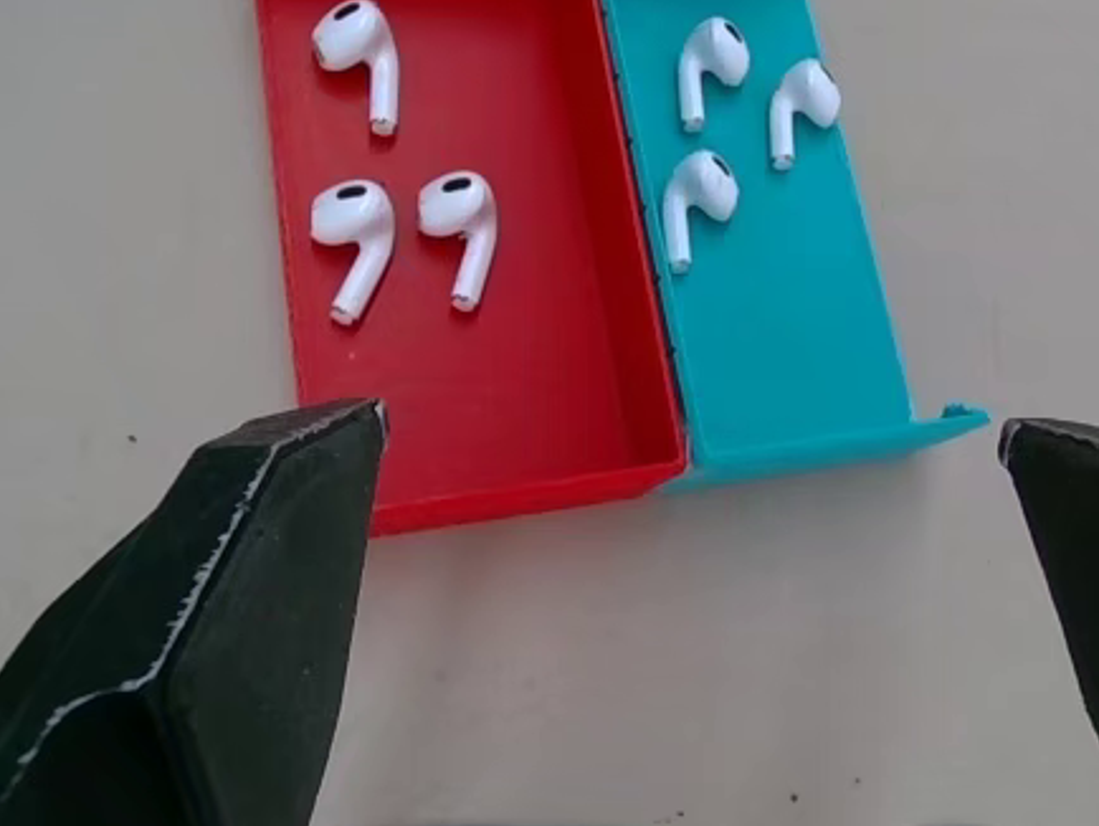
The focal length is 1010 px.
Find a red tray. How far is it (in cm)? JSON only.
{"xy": [533, 404], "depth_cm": 21.8}
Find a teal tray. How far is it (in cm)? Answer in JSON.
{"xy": [786, 358], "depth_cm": 23.7}
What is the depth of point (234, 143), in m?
0.221
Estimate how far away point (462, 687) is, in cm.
20.0
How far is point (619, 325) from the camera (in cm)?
22.2
